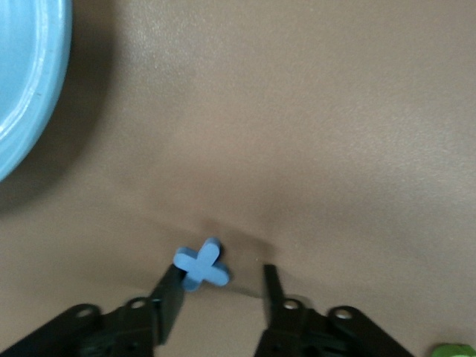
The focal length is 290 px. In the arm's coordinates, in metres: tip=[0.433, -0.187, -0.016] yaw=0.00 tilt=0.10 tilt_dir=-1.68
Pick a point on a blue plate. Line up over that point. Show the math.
Blue plate: at (35, 26)
Going straight down, the gripper lands at: (222, 290)
Offset right in the picture ≈ -0.075 m
Offset up in the picture ≈ 0.137 m
Picture right, in the arm's axes = (cos(yaw), sin(yaw)) = (cos(0.00), sin(0.00)) = (1.000, 0.000)
Picture up, in the arm's axes = (-sin(yaw), cos(yaw)) = (0.000, 1.000)
Move = offset right · picture right + offset up · picture up = -0.075 · (1.000, 0.000) + 0.137 · (0.000, 1.000) = (-0.075, 0.137) m
Goal = tip + move = (0.433, -0.187) + (-0.075, 0.137) = (0.358, -0.050) m
Distance to move = √((-0.075)² + 0.137²) = 0.156 m
Lined up already (within 0.02 m)? 0.156 ≥ 0.02, so no
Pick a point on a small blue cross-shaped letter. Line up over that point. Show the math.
Small blue cross-shaped letter: at (201, 265)
Going straight down, the gripper lands at: (222, 290)
Offset right in the picture ≈ -0.009 m
Offset up in the picture ≈ 0.024 m
Picture right, in the arm's axes = (cos(yaw), sin(yaw)) = (cos(0.00), sin(0.00)) = (1.000, 0.000)
Picture up, in the arm's axes = (-sin(yaw), cos(yaw)) = (0.000, 1.000)
Move = offset right · picture right + offset up · picture up = -0.009 · (1.000, 0.000) + 0.024 · (0.000, 1.000) = (-0.009, 0.024) m
Goal = tip + move = (0.433, -0.187) + (-0.009, 0.024) = (0.424, -0.163) m
Distance to move = √((-0.009)² + 0.024²) = 0.026 m
Lined up already (within 0.02 m)? 0.026 ≥ 0.02, so no
